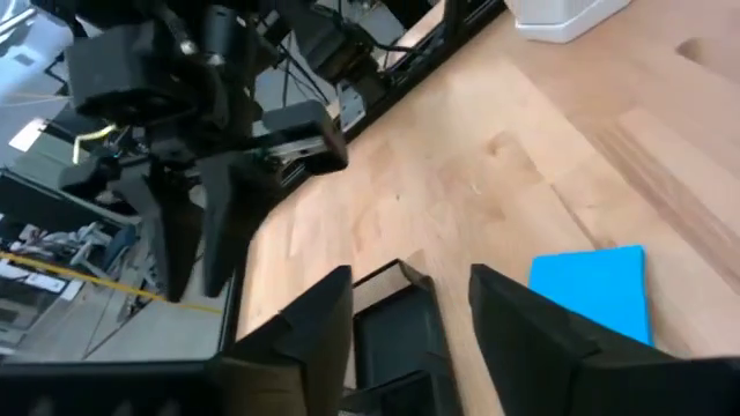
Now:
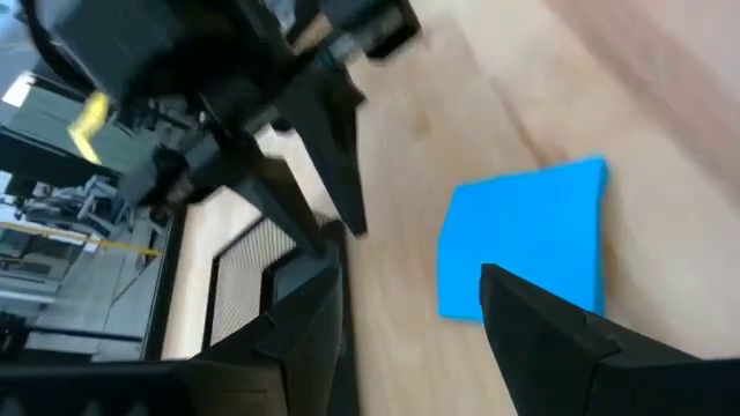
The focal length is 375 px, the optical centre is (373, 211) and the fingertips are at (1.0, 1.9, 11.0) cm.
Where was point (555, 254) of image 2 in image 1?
[616, 307]
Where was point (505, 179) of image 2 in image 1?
[571, 255]
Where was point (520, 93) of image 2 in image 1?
[575, 197]
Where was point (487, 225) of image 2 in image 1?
[562, 286]
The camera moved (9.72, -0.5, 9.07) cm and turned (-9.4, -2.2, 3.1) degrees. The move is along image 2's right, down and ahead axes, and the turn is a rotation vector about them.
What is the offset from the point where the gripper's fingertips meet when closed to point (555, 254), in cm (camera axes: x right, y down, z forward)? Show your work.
Match in image 1: (616, 307)
Lens distortion: small
With the camera's turn undone = (616, 307) rotated by (9.4, 2.2, -3.1) degrees = (634, 232)
Disparity in x = 634 - 555 = 79 px
Pixels from centre = 634 - 373 = 261 px
Depth = (focal length * move right - pixels from centre * move ahead) / disparity = (375 * 9.72 - 261 * 9.07) / 79 = (3645 - 2367.27) / 79 = 1277.73 / 79 = 16.2 cm
Right of the camera = (x - centre x) * depth / focal length = (555 - 373) * 16.2 / 375 = 7.9 cm
Down from the camera = (y - centre y) * depth / focal length = (254 - 211) * 16.2 / 375 = 1.9 cm
From the fingertips = (right, down, depth) - fingertips = (7.9, 1.9, 16.2) - (1.0, 1.9, 11.0) = (6.9, 0.0, 5.2) cm
Between the fingers? no
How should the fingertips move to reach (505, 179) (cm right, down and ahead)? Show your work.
Match in image 1: (571, 255)
Lens distortion: small
With the camera's turn undone = (571, 255) rotated by (9.4, 2.2, -3.1) degrees = (590, 182)
Disparity in x = 590 - 505 = 85 px
Pixels from centre = 590 - 373 = 217 px
Depth = (focal length * move right - pixels from centre * move ahead) / disparity = (375 * 9.72 - 217 * 9.07) / 85 = (3645 - 1968.19) / 85 = 1676.81 / 85 = 19.7 cm
Right of the camera = (x - centre x) * depth / focal length = (505 - 373) * 19.7 / 375 = 6.9 cm
Down from the camera = (y - centre y) * depth / focal length = (179 - 211) * 19.7 / 375 = -1.7 cm
From the fingertips = (right, down, depth) - fingertips = (6.9, -1.7, 19.7) - (1.0, 1.9, 11.0) = (5.9, -3.6, 8.7) cm
Between the fingers? no
